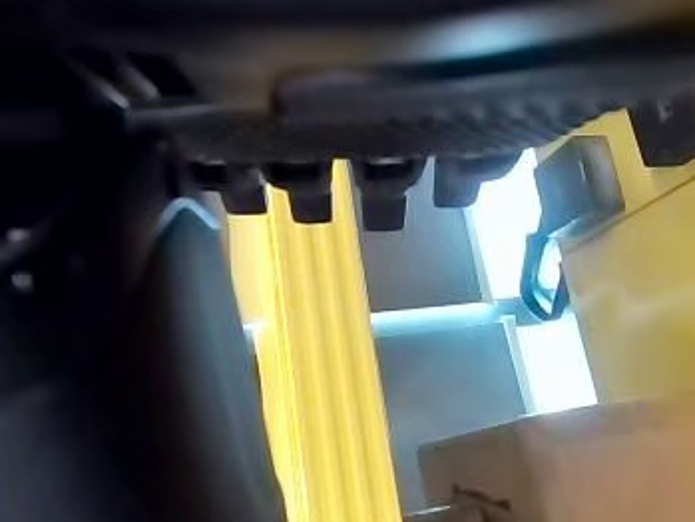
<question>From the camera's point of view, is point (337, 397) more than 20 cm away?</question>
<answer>Yes</answer>
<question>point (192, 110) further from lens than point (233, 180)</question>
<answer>No</answer>
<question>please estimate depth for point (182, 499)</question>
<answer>6.1 cm</answer>
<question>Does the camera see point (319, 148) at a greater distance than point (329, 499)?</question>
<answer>No</answer>
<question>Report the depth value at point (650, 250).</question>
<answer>76.4 cm</answer>
